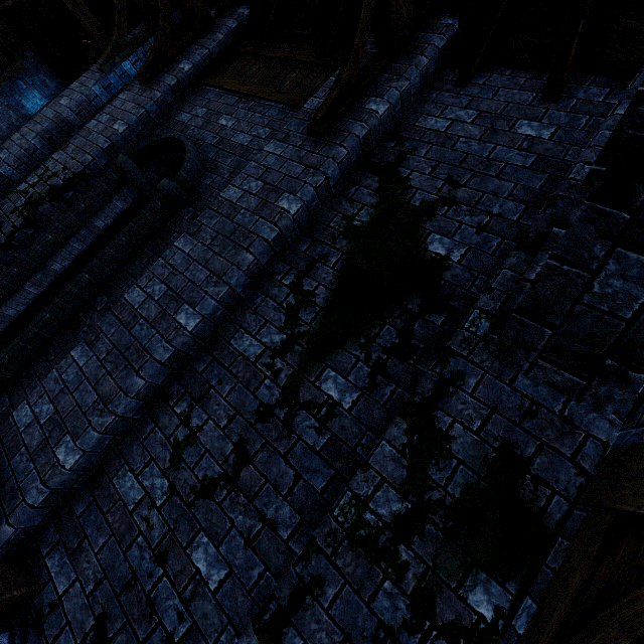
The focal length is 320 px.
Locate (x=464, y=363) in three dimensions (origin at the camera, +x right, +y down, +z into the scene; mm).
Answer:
(933, 274, 2109)

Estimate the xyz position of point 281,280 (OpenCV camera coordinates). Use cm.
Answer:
(-41, -42, 321)

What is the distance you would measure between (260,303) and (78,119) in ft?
20.4

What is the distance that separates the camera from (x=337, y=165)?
3.33 metres

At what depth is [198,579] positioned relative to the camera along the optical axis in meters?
2.29

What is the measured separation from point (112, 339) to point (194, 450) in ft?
4.55

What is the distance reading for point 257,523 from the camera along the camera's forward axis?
234 centimetres

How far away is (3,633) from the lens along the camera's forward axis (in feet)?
7.98

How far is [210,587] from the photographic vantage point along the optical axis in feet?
7.38

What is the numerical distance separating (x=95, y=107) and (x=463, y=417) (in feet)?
27.1

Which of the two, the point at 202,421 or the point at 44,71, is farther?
the point at 44,71

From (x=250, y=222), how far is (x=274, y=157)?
0.92 metres

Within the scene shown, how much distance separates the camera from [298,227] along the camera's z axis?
11.0ft

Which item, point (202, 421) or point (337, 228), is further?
point (337, 228)

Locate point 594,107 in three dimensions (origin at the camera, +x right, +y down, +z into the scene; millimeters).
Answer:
(2539, -2004, 3004)

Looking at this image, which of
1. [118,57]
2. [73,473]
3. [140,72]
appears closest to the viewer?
[73,473]

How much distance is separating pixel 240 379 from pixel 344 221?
1.86 m

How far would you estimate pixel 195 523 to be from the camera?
246 cm

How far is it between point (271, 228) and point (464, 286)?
6.05 ft

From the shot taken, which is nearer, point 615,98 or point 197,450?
point 197,450

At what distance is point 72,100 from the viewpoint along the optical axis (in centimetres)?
604

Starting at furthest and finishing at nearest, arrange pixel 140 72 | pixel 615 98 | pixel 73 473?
pixel 140 72 > pixel 615 98 > pixel 73 473

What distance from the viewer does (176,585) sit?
2.32 meters
